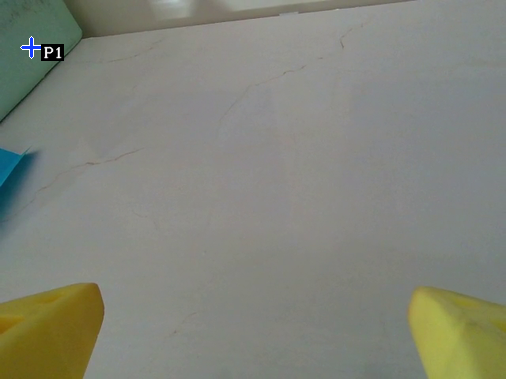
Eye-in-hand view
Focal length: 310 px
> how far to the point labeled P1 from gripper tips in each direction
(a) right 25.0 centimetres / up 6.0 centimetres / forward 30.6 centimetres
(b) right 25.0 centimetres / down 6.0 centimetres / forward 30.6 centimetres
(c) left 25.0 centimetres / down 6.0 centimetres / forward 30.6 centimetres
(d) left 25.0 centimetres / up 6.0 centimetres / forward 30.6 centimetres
(d)
